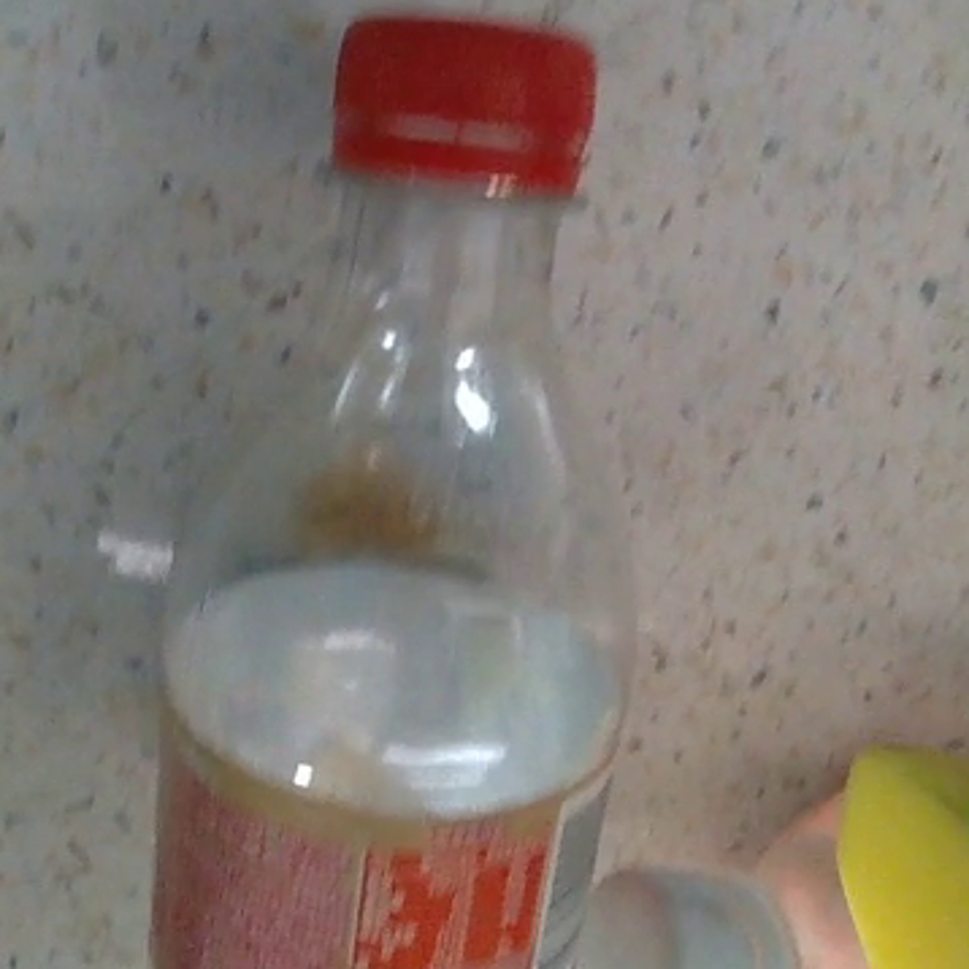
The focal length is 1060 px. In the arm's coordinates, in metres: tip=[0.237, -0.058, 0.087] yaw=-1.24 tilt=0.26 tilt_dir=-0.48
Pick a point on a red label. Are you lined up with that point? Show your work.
Red label: at (320, 932)
Where the gripper would land: (345, 630)
Gap right in the picture ≈ -0.005 m
Gap up in the picture ≈ -0.032 m
Picture right, in the arm's axes = (cos(yaw), sin(yaw)) = (cos(-1.24), sin(-1.24)) = (0.325, -0.946)
Picture up, in the arm's axes = (-sin(yaw), cos(yaw)) = (0.946, 0.325)
Move = gap right · picture right + gap up · picture up = -0.005 · (0.325, -0.946) + (-0.032) · (0.946, 0.325) = (-0.032, -0.006) m
Target = tip + move = (0.237, -0.058) + (-0.032, -0.006) = (0.205, -0.064) m
Distance to move = √((-0.032)² + (-0.006)²) = 0.033 m
Lined up (within 0.02 m)? 0.033 ≥ 0.02, so no
